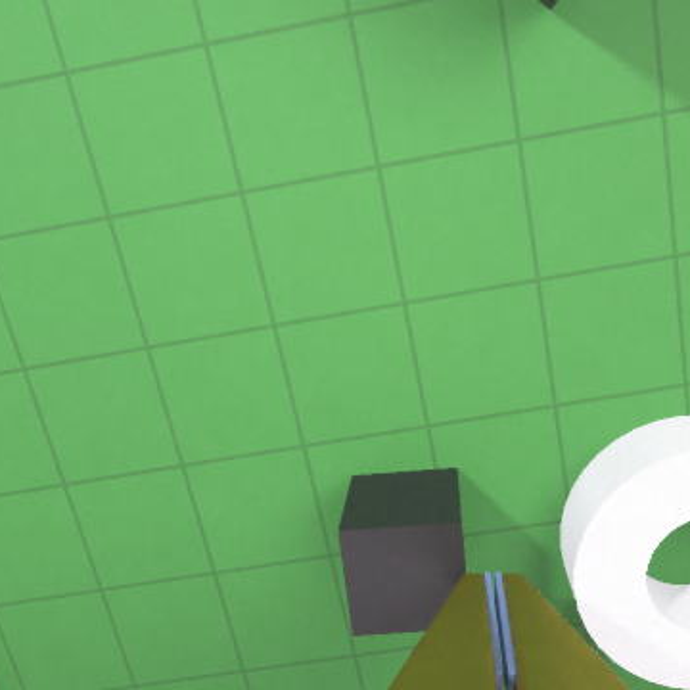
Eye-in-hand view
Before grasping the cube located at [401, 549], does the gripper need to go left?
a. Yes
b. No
a

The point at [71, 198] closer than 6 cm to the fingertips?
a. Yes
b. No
b

